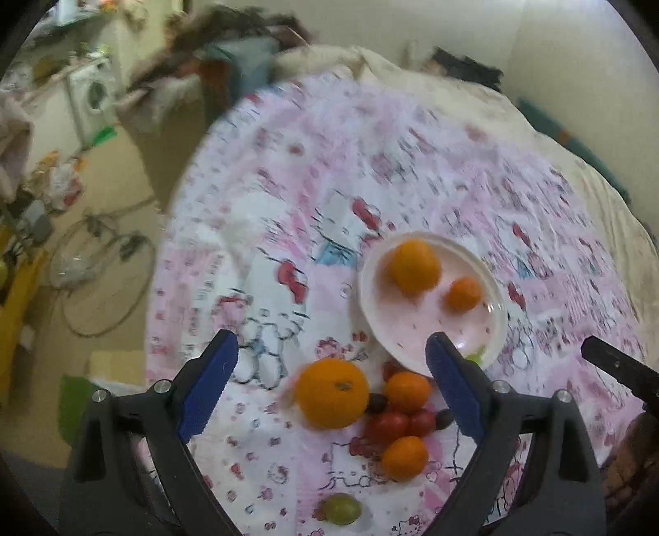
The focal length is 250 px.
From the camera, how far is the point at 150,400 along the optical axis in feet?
0.188

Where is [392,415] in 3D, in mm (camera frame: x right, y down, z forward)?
(54, 132, 190)

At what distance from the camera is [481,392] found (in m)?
0.064

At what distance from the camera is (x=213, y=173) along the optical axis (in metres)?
0.325

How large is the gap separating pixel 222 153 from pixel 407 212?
0.292 m

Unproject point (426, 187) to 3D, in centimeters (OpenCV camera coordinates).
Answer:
(16.8, -13.6, 41.2)

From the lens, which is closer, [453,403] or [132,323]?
[453,403]

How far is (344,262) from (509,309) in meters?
0.240

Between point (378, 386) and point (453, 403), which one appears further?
point (378, 386)

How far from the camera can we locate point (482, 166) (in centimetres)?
49.1

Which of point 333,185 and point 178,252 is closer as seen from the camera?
point 178,252

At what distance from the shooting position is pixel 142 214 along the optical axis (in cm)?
90.9

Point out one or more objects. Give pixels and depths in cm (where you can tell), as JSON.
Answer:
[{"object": "white plate", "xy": [486, 285], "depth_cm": 29.9}, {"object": "fan guard", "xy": [103, 272]}, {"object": "small orange", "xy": [464, 294], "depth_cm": 27.4}, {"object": "green grape", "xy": [341, 508]}, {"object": "washing machine", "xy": [93, 97]}]

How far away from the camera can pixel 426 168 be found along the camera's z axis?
0.460 meters

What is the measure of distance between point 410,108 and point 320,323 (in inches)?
25.82

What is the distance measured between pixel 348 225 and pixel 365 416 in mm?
232

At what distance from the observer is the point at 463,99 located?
0.895 meters

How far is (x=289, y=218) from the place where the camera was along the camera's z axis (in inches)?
12.30
